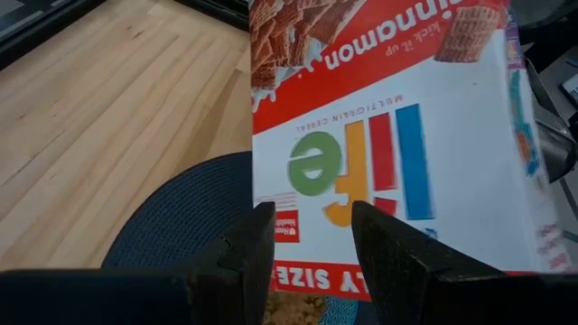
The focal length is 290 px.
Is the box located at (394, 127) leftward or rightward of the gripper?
right
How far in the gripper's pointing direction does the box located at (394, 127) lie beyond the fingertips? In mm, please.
87
